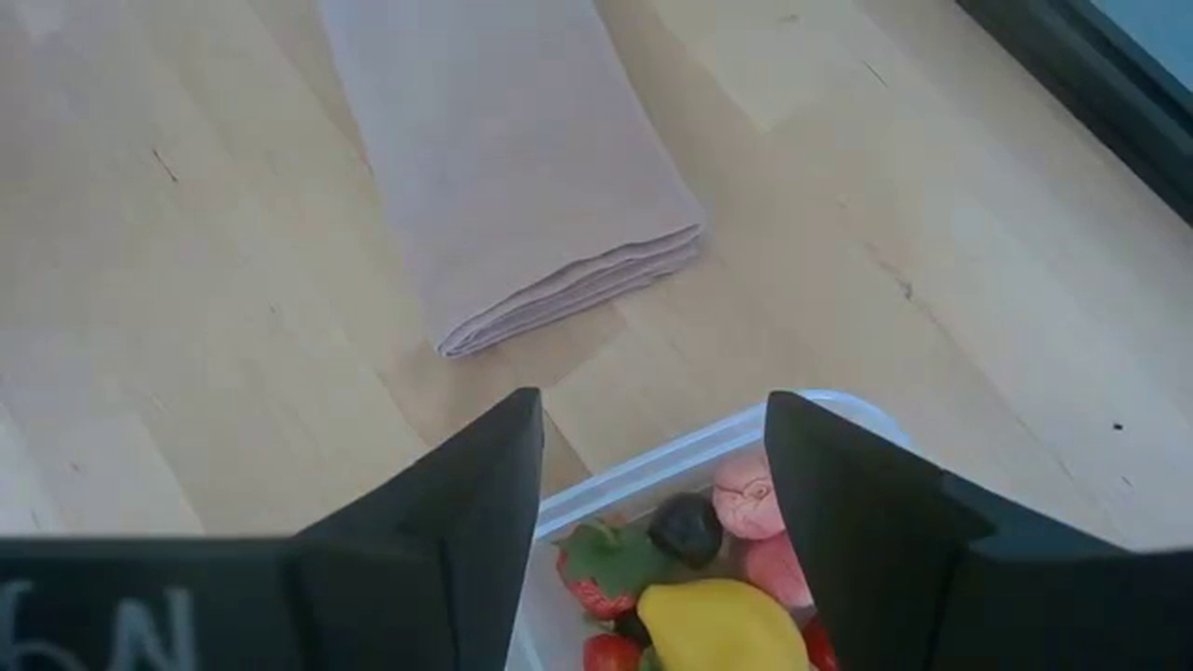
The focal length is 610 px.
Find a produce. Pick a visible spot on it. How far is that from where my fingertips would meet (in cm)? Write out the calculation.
Where the fingertips would meet: pixel (657, 440), depth ≈ 10.9 cm
Produce: pixel (718, 625), depth ≈ 18.5 cm
Forward = object depth − fingertip depth = 18.5 − 10.9 = 7.6 cm
Right of the fingertips ≈ 2.6 cm
Down from the fingertips ≈ 7.0 cm
Total distance = √(forward² + right² + down²) = √(7.6² + 2.6² + 7.0²) = 10.7 cm
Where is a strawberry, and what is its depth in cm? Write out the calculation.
Position in the image: (610, 561)
Opposite edges: (573, 593), (644, 533)
Span in the image = √((644 − 573)² + (593 − 533)²) = 93 px
Real span ≈ 3.1 cm
Distance from the camera = focal length × real span ÷ span in the image = 610 × 3.1 ÷ 93 = 20.3 cm
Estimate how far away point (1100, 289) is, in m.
0.219
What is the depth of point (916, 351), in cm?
22.2
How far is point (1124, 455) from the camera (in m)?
0.206
